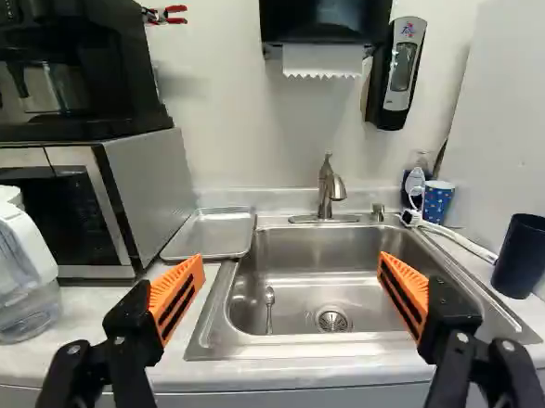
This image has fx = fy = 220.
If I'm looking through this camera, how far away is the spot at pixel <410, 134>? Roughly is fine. The camera is 78 cm from the spot at pixel <410, 134>.
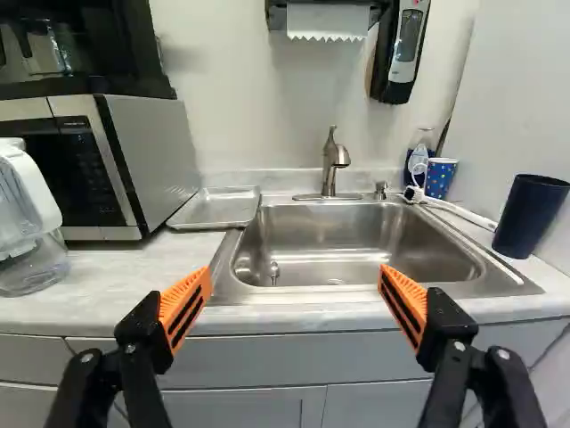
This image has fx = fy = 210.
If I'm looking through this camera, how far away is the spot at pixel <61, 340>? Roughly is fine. The camera is 34 cm from the spot at pixel <61, 340>.
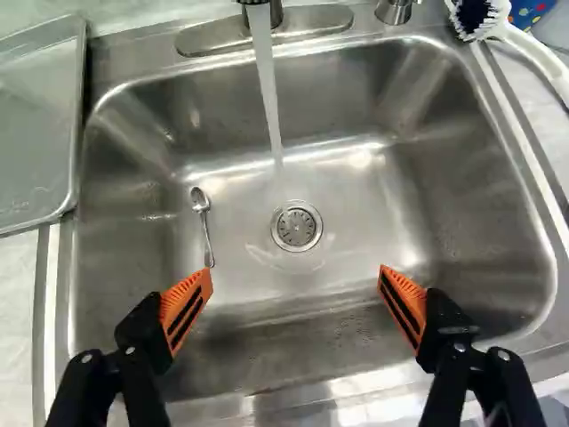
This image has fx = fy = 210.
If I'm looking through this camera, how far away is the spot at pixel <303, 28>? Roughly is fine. The camera is 30 cm from the spot at pixel <303, 28>.
